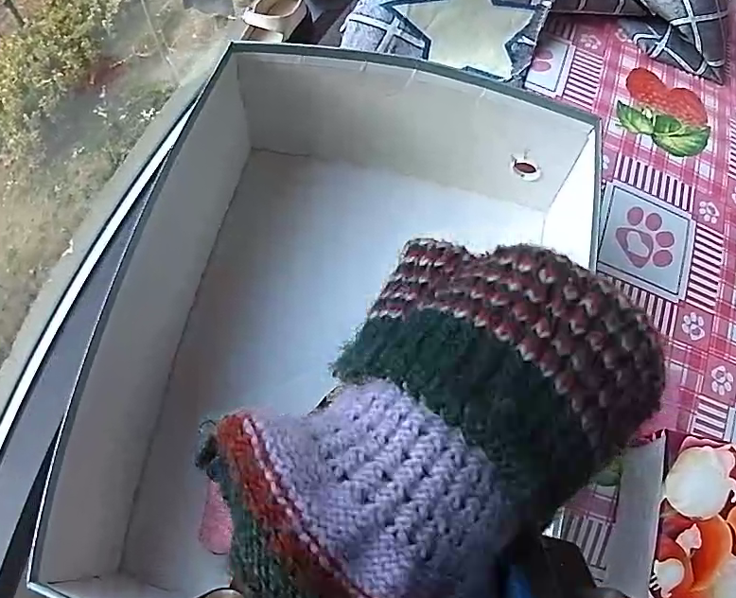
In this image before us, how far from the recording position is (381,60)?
0.29m

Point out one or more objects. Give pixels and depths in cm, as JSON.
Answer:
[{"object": "open white box", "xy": [329, 79], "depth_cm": 30.7}, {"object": "striped knitted hat", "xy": [452, 448], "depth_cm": 7.6}]

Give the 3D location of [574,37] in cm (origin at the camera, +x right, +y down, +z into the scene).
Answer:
(16.8, -22.3, 43.1)

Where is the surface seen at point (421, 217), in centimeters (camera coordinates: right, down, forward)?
(3.3, -5.1, 35.7)

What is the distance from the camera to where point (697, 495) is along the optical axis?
236 millimetres

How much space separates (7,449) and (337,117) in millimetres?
631

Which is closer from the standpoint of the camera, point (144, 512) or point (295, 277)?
point (144, 512)

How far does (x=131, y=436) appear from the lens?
0.902ft

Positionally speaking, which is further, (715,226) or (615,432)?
(715,226)

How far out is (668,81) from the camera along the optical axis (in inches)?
16.43

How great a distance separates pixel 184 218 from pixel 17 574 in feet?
2.11

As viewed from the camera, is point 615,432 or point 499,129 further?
point 499,129

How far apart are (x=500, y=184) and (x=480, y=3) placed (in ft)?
0.53

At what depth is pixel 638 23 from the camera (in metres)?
0.44

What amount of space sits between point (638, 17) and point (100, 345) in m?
0.50

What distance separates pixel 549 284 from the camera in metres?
0.09

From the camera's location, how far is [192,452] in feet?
0.99

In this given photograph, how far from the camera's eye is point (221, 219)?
1.151ft
